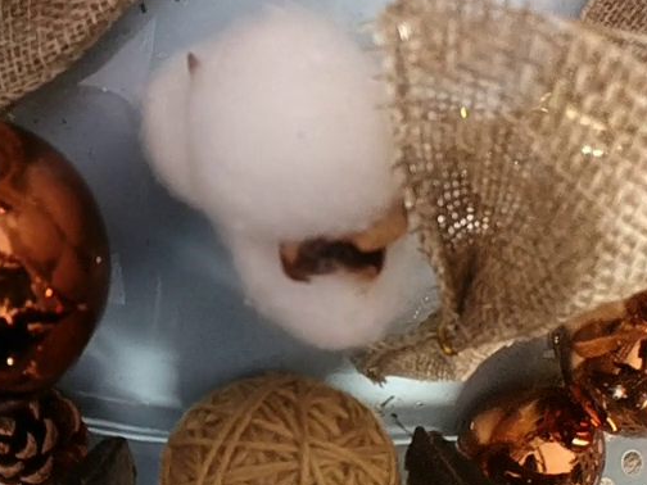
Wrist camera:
Which side of the pine cone, left or right in the camera view, faces away from the twine ball? -> left
Which side of the pine cone, left or right in the camera view, faces away from the twine ball? -> left
